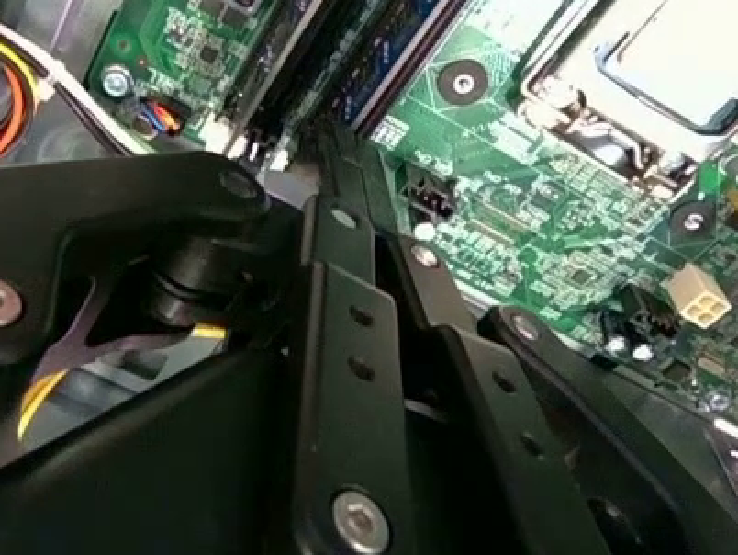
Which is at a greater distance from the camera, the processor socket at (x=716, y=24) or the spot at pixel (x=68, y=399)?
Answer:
the spot at pixel (x=68, y=399)
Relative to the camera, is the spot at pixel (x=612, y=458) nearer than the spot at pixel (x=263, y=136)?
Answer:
yep
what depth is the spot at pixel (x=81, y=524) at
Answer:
6.0 centimeters
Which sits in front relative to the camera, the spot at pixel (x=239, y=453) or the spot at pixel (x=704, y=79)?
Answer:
the spot at pixel (x=239, y=453)
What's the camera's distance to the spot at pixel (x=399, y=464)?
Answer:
7.6 centimeters
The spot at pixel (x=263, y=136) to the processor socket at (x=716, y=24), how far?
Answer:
10.4 centimeters
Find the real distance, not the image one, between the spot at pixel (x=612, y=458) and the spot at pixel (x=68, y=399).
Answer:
18.8 centimeters
